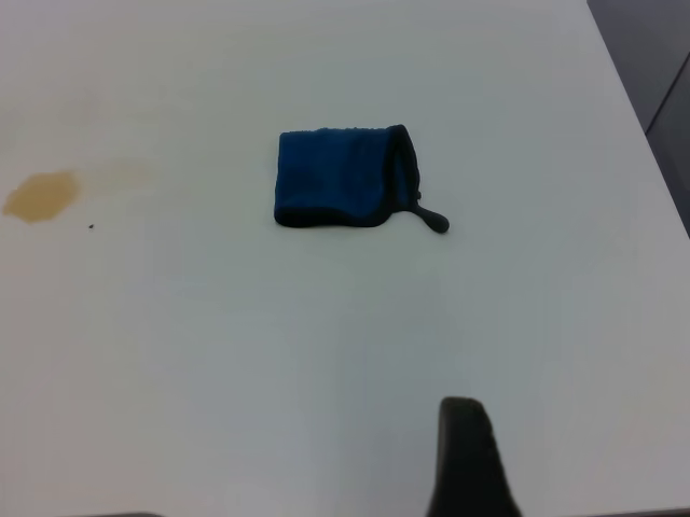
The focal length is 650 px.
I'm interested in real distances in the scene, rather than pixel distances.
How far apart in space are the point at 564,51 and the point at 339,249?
342 millimetres

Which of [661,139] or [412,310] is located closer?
[412,310]

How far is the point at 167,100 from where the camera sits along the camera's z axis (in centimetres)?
65.5

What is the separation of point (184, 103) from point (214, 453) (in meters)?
0.355

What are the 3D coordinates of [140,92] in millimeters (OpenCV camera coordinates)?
(-199, -173, 662)

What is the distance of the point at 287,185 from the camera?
22.56 inches

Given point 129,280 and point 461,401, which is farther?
point 129,280

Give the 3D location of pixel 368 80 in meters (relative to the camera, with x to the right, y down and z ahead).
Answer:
(0.029, -0.187, 0.668)

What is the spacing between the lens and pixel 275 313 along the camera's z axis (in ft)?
1.700

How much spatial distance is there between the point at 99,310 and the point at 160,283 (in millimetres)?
50

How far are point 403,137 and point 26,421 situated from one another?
37.9cm

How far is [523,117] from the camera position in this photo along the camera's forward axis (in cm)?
63.4

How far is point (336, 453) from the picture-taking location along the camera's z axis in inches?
17.99

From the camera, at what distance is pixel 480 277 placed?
534 millimetres

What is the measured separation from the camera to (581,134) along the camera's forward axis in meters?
0.621

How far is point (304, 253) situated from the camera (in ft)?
1.802

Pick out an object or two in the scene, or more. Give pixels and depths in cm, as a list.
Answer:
- stain [42,196]: 58.8 cm
- rag [340,178]: 57.5 cm

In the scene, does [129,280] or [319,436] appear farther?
[129,280]
